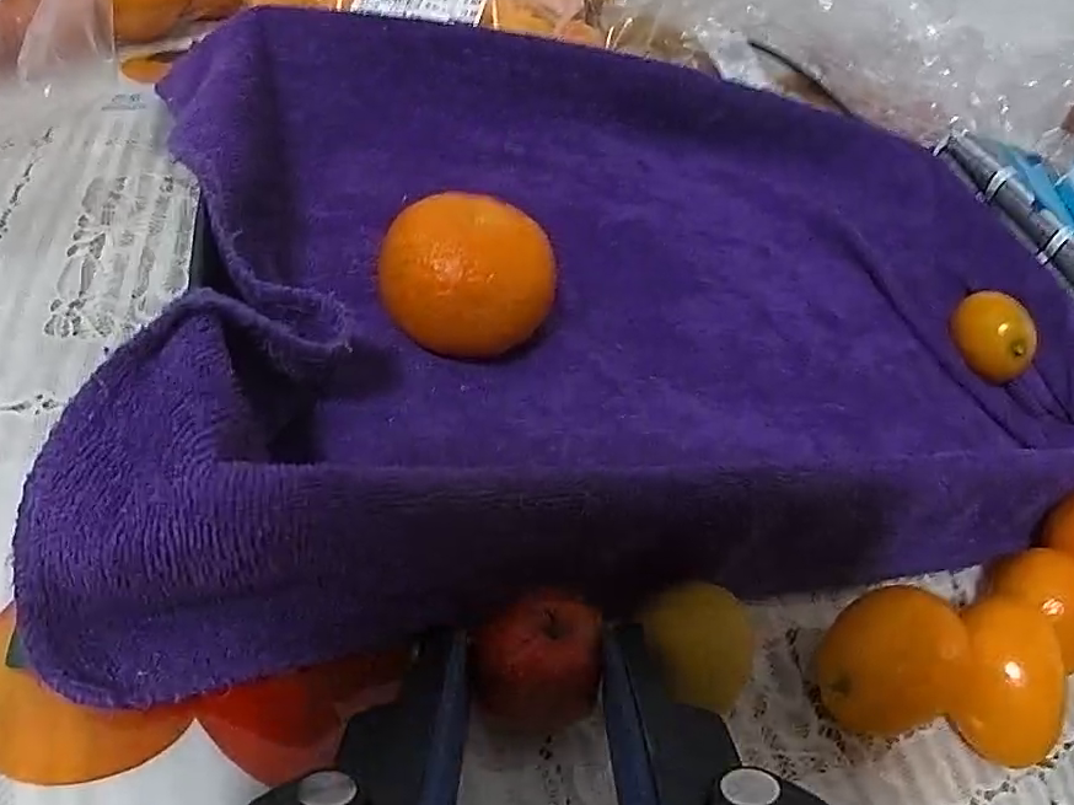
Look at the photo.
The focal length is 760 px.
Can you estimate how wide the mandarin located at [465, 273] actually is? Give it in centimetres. around 4.0 cm
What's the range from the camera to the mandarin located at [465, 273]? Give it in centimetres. around 15.7 cm
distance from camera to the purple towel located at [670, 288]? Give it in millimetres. around 219 mm
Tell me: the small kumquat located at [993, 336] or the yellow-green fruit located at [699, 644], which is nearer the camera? the yellow-green fruit
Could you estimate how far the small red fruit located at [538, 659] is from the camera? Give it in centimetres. around 11.2 cm
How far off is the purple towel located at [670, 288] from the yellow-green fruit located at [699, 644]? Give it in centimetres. around 12.6 cm
